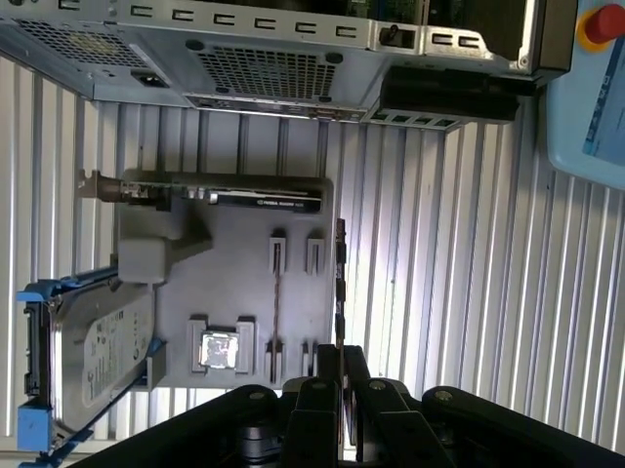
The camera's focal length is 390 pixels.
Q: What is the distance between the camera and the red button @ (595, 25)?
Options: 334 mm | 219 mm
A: 334 mm
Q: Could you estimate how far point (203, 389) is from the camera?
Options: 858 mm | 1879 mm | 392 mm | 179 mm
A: 392 mm
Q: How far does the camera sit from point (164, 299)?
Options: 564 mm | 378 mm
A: 378 mm
